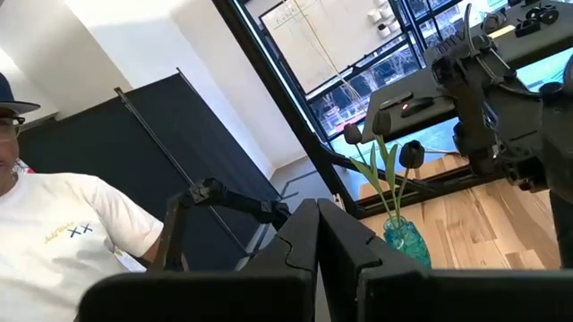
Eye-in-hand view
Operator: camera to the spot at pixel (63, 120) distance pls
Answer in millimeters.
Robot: 1722 mm
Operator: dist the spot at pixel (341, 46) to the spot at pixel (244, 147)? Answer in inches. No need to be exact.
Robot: 63 in
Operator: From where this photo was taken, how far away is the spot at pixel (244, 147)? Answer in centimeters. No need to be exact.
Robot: 355 cm
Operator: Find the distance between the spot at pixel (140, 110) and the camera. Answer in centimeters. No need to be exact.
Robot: 223 cm
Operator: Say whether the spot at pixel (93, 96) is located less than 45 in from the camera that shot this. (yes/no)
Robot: no
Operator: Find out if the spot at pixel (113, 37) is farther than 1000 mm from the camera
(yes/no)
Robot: yes
